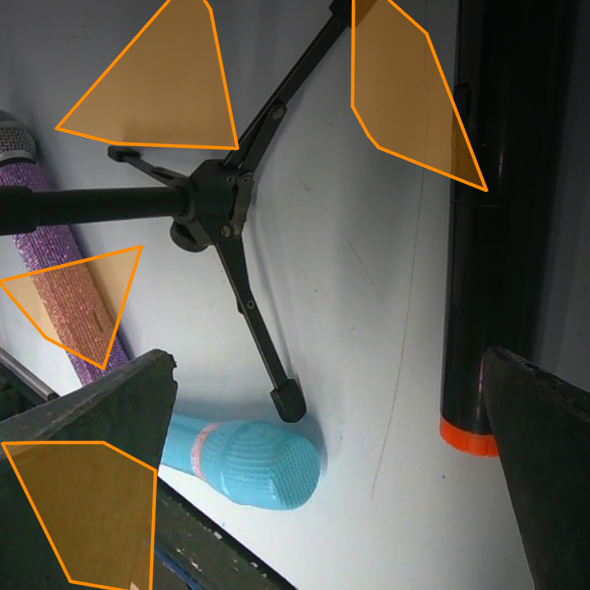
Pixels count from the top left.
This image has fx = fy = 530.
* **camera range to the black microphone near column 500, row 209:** 17.4 centimetres
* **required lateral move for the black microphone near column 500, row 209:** right
